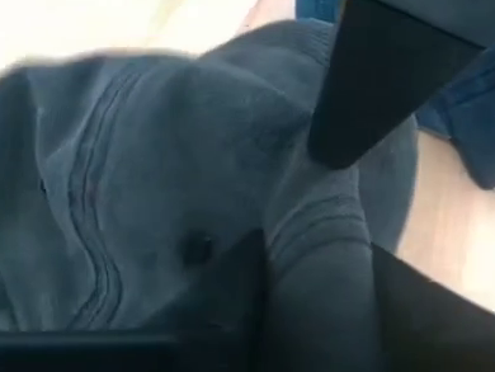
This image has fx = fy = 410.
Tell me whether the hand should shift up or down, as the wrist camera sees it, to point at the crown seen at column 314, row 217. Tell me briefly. Go up to aim at the crown seen at column 314, row 217.
